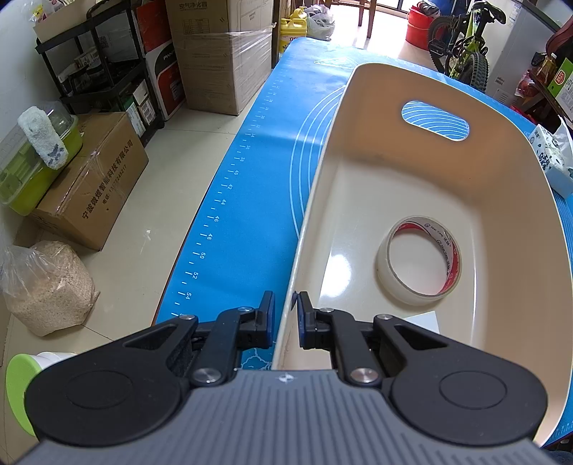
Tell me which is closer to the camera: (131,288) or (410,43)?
(131,288)

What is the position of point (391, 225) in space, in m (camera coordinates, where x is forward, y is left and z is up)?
(0.250, -0.102, 0.009)

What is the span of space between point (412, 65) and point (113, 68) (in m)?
0.932

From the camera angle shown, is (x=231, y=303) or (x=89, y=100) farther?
(x=89, y=100)

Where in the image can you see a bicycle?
(462, 46)

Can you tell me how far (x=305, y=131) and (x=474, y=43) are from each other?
953mm

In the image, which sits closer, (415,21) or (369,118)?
(369,118)

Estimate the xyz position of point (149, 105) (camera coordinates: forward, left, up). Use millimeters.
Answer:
(831, 523, 490)

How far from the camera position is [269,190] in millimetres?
270

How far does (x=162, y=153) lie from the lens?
0.878 meters

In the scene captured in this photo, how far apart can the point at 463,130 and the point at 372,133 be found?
0.740 feet

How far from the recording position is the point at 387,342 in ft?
0.247

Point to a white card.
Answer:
[422, 319]

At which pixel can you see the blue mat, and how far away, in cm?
(250,179), 27.6 cm

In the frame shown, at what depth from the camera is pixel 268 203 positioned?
0.263m

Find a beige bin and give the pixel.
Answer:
[501,150]

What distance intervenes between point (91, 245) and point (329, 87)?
0.770m

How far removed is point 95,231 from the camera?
650 millimetres

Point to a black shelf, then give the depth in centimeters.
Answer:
[96, 64], 57.4 centimeters

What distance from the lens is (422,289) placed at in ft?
0.738

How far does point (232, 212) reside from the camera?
25.6cm

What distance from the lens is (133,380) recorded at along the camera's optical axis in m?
0.051
